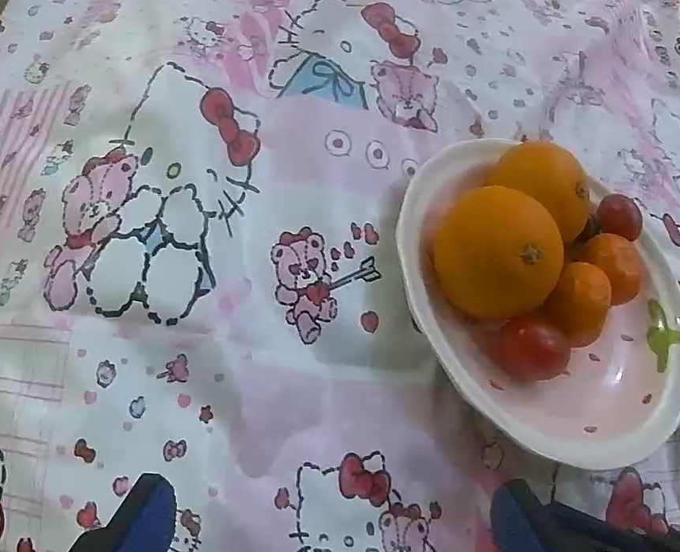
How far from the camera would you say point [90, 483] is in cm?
15.0 centimeters.
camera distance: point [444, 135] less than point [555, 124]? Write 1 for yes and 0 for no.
1
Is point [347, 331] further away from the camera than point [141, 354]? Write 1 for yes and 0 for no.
1
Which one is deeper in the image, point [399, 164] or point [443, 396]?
Point [399, 164].
